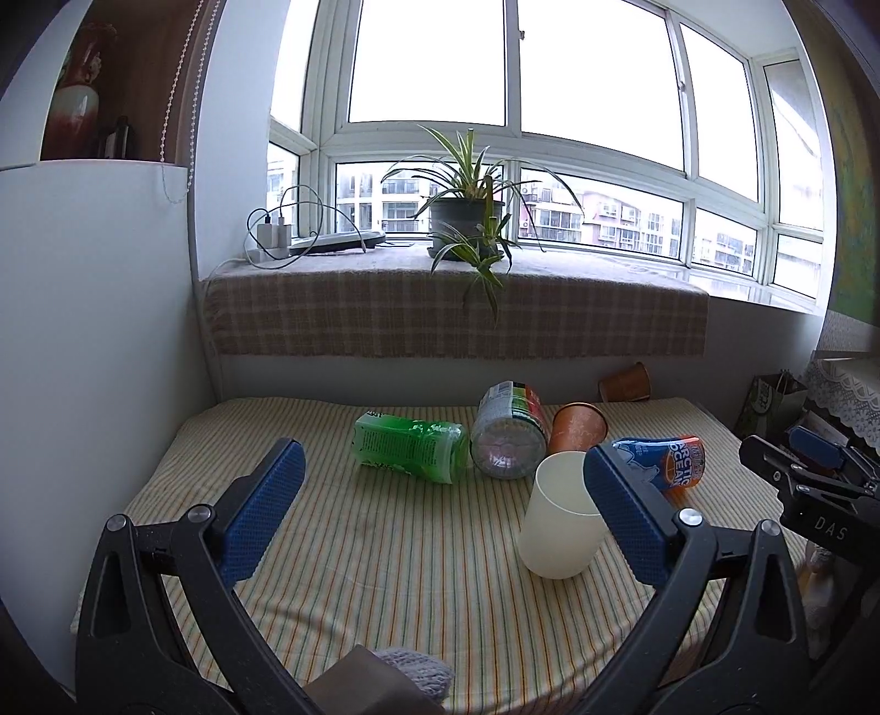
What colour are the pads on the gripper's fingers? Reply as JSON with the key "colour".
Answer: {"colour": "blue"}
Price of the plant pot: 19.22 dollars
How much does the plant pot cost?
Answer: The plant pot costs 19.22 dollars.
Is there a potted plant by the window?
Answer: Yes, there is a potted plant on the windowsill.
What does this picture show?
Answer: A gripper reaches over a cloth-covered surface with cups and containers on it, in front of a large window with a potted plant on the sill.
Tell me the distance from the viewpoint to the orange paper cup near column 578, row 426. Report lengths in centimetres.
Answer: 34.7 cm
